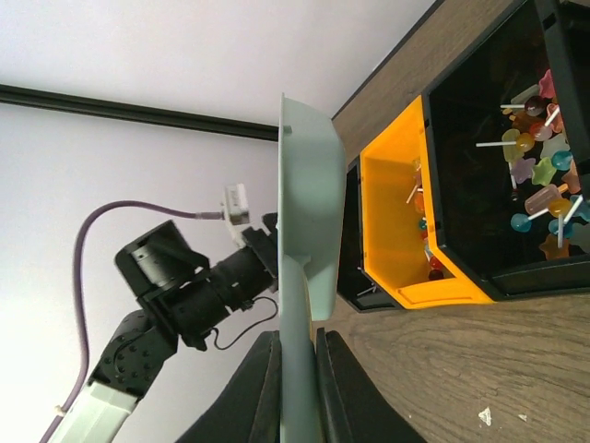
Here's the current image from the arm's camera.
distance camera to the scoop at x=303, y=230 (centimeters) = 13.3
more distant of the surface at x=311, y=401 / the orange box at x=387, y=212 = orange box at x=387, y=212
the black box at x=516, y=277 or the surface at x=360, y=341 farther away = surface at x=360, y=341
